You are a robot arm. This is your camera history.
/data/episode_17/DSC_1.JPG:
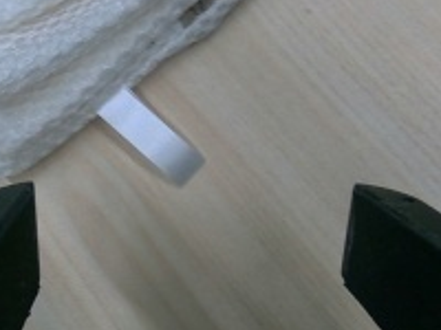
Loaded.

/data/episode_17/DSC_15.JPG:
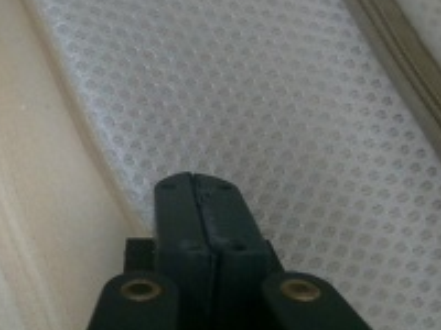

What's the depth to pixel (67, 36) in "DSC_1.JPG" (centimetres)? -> 11.6 cm
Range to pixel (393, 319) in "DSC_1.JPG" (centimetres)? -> 8.6 cm
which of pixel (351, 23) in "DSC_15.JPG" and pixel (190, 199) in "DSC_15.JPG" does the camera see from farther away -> pixel (351, 23) in "DSC_15.JPG"
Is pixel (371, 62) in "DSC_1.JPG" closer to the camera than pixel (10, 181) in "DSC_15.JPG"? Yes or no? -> no
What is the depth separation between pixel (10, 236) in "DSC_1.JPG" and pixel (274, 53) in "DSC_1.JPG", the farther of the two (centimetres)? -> 5.6 cm
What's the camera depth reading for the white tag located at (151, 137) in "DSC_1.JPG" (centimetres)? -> 12.9 cm
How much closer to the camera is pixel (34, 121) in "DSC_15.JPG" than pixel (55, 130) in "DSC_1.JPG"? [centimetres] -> 2.0 cm
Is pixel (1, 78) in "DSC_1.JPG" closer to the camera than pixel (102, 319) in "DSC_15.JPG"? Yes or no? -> no
